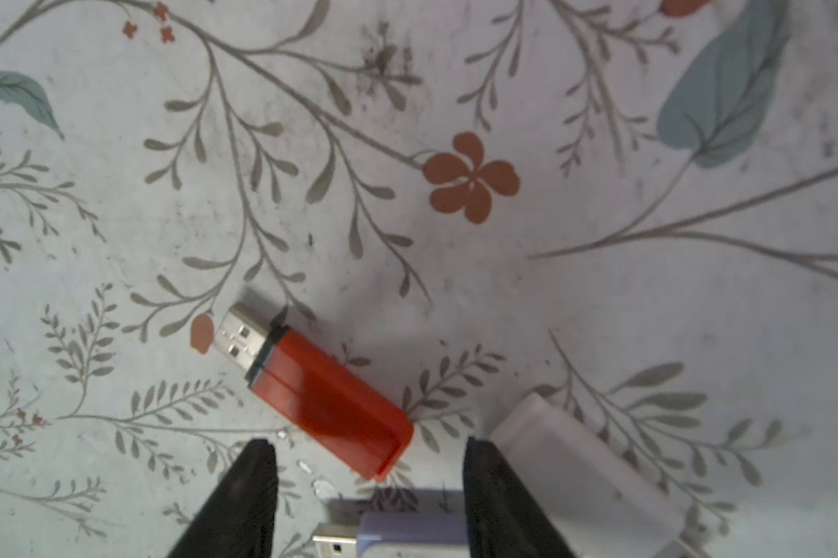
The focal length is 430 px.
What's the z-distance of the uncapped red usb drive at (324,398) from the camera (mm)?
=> Somewhere near 103mm.
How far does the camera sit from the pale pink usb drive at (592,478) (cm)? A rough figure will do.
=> The depth is 9cm.
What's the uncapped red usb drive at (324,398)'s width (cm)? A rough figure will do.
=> My estimate is 2cm.
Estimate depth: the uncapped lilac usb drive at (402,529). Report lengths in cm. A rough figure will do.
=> Roughly 11cm.
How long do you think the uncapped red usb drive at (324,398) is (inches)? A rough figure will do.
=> 2in, roughly.
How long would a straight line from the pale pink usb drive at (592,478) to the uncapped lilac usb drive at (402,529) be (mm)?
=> Approximately 46mm.
